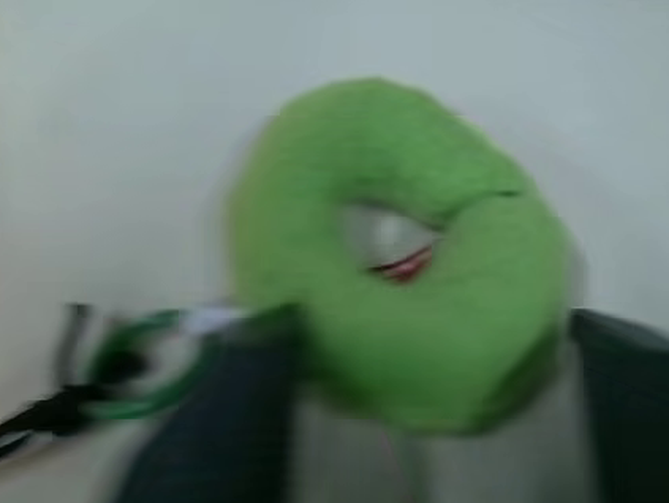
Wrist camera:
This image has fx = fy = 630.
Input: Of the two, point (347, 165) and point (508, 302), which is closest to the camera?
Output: point (508, 302)
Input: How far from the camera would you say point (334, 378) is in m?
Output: 0.098
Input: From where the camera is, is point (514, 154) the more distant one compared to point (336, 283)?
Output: Yes
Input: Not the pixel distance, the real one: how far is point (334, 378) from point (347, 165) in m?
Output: 0.040
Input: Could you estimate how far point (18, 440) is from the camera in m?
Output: 0.106
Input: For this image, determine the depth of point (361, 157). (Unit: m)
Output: 0.117
